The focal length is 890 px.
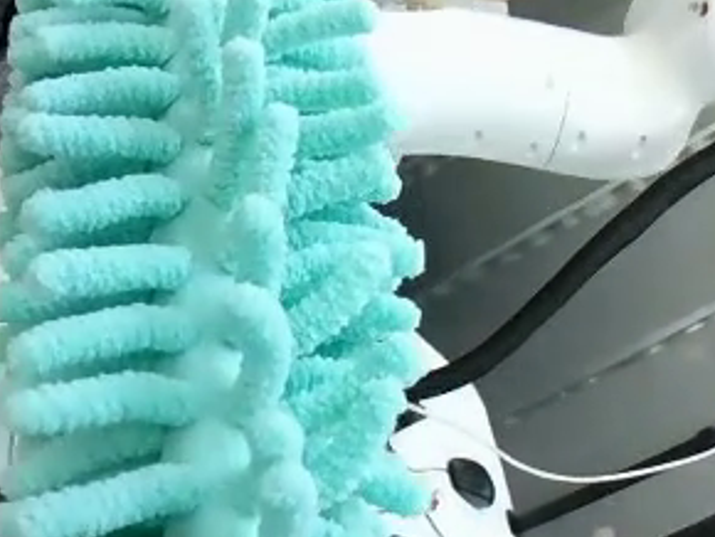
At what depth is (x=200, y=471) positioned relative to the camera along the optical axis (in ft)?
0.344

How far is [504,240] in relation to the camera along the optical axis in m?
3.035

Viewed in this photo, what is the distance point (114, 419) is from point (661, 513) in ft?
8.083

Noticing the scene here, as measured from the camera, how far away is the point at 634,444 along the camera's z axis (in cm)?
242.0

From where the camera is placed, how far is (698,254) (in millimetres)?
2540

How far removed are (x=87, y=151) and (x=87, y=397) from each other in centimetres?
3.5

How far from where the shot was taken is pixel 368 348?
0.128 m

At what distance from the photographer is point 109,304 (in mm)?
112

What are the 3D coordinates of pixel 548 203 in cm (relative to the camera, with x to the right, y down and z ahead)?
(65.3, -22.8, 299.6)

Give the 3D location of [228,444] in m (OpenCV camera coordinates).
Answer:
(-0.016, 0.022, 0.107)

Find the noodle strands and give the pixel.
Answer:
(196, 304)

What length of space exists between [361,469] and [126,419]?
0.034 meters

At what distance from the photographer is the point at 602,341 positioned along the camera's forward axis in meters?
2.599

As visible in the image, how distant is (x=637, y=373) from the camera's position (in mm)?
2497
